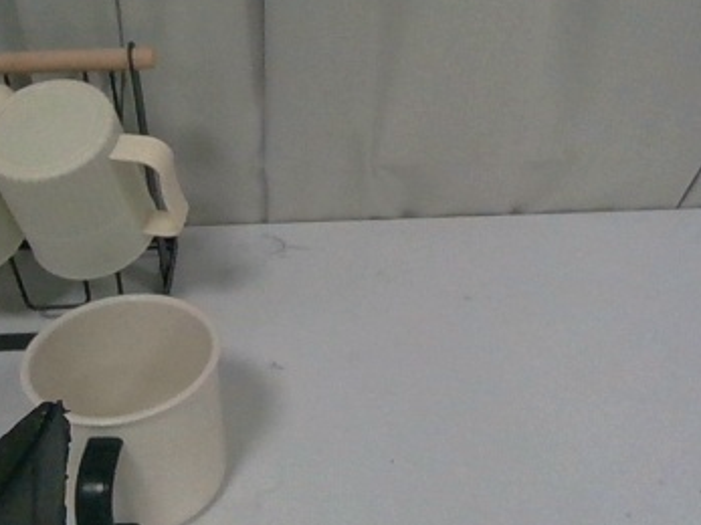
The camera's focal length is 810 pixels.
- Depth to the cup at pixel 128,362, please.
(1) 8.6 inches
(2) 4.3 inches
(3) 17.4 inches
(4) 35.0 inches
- (3) 17.4 inches
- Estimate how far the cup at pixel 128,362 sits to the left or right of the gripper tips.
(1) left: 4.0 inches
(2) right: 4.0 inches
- (1) left: 4.0 inches
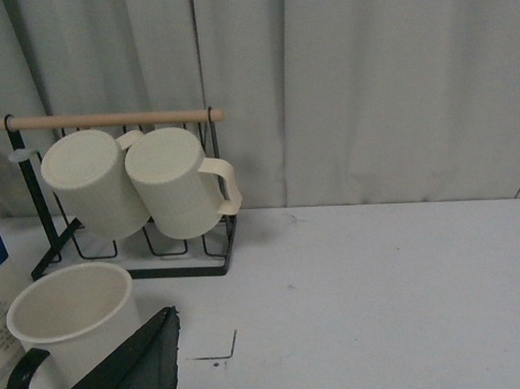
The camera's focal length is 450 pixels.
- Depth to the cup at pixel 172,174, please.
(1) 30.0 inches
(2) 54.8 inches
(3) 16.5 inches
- (3) 16.5 inches
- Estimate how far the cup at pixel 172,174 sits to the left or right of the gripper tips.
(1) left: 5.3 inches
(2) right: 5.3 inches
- (1) left: 5.3 inches
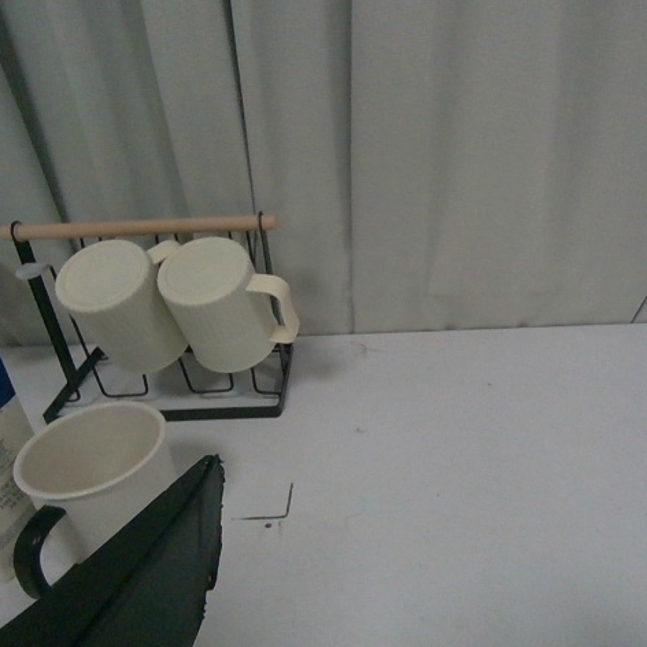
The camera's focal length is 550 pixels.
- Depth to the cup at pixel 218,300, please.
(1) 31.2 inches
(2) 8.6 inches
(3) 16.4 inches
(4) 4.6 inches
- (3) 16.4 inches
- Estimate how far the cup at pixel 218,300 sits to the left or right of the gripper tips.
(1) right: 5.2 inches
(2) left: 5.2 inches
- (2) left: 5.2 inches
